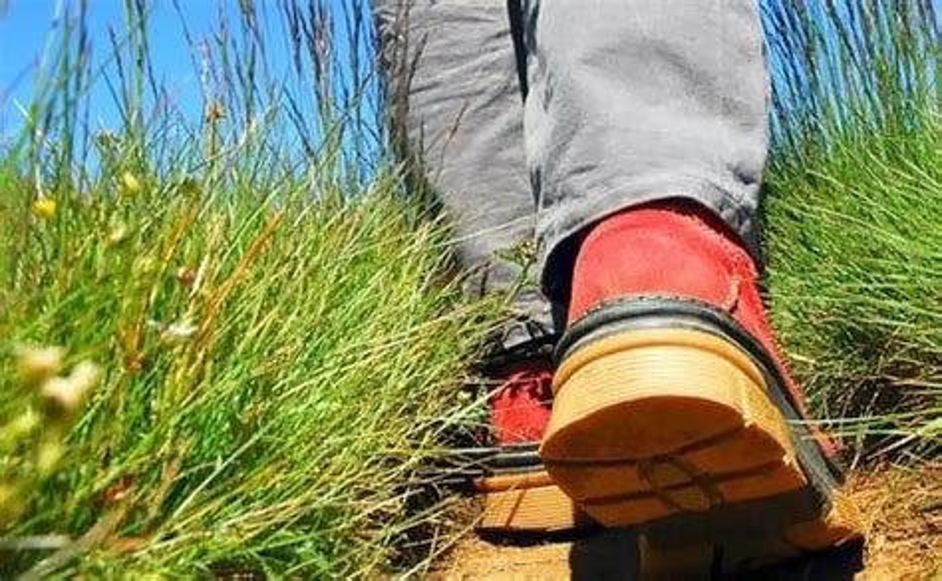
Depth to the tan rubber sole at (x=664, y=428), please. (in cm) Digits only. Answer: 88.3
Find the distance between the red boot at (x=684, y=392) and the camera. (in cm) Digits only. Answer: 87.3
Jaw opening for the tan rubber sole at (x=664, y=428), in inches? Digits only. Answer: 3.3
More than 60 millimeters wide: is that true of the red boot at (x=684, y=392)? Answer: Yes
